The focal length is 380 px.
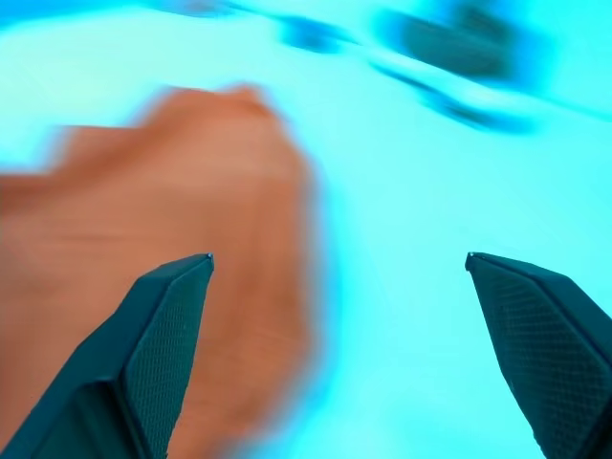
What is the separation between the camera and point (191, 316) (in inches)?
3.48

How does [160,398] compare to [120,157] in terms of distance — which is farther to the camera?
[120,157]

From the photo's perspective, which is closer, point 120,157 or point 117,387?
point 117,387

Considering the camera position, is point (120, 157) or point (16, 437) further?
point (120, 157)

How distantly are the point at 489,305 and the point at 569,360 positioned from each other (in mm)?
30

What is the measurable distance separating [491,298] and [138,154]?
0.27 m

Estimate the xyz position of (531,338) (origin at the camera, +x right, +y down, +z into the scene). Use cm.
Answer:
(4.7, 2.3, 7.7)

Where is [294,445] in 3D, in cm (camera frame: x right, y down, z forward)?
(-0.3, 8.6, 14.9)

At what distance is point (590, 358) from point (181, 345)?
0.07 meters

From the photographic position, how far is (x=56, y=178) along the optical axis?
0.854 feet

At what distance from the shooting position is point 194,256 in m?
0.11

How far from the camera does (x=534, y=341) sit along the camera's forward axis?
0.08 meters

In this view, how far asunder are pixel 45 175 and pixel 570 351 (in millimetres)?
307

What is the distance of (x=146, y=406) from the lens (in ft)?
0.21

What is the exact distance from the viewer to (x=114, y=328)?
0.217ft

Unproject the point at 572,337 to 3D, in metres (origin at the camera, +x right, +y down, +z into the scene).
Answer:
(0.047, 0.019, 0.065)

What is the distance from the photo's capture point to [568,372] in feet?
0.22

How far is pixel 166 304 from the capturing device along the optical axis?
73mm

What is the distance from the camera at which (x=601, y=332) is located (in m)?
0.06
